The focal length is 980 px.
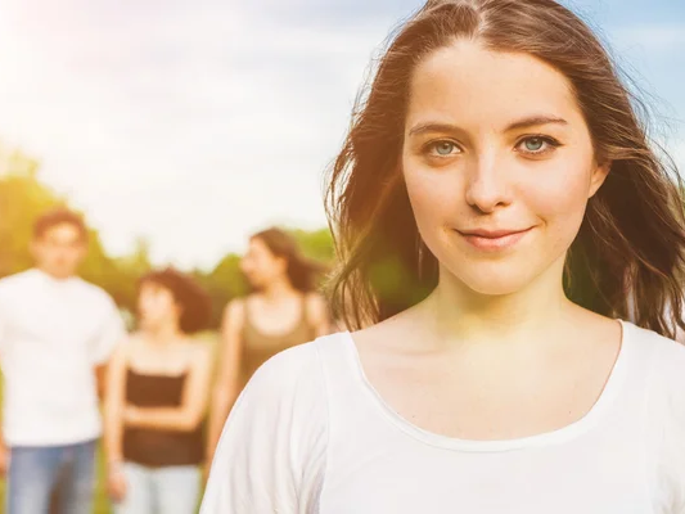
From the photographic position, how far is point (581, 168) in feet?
3.25

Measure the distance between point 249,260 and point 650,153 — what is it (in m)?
2.08

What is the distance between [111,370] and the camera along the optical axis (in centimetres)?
309

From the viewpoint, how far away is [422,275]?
1279mm

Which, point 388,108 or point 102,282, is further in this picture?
point 102,282

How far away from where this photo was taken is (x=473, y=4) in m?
1.03

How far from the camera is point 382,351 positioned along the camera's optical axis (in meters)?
1.07

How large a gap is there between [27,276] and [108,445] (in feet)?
1.94

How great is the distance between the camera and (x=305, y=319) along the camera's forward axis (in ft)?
9.75

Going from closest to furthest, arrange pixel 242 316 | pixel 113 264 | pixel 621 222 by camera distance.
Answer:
1. pixel 621 222
2. pixel 242 316
3. pixel 113 264

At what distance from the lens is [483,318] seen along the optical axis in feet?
3.47

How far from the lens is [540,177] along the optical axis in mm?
953

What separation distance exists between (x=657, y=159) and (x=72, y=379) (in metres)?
2.29

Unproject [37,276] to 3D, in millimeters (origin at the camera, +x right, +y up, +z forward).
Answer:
(-944, -62, 3034)

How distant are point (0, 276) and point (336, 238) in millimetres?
2587

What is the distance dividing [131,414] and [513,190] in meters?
2.35

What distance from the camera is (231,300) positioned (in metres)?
3.28

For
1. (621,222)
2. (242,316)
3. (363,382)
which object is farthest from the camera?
(242,316)

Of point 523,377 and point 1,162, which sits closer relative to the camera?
point 523,377

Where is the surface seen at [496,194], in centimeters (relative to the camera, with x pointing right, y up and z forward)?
(15, 6, 94)

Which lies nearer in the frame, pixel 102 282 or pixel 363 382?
pixel 363 382

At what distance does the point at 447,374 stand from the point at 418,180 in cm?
22

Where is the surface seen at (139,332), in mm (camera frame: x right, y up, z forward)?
(-647, -240, 3115)
